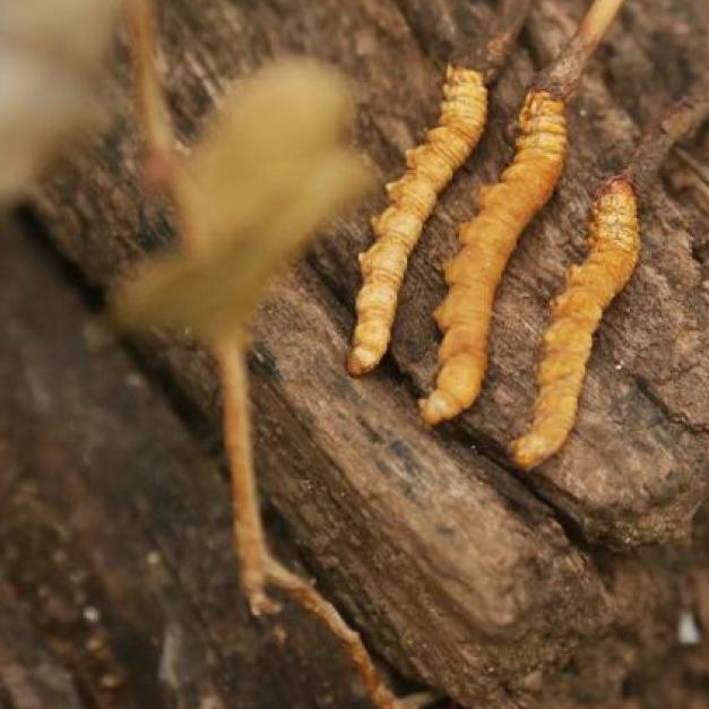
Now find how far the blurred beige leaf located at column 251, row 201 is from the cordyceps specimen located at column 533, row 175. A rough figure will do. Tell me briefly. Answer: roughly 67 millimetres
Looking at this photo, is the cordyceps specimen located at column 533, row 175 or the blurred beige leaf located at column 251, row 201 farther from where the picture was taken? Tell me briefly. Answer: The cordyceps specimen, I'd say.
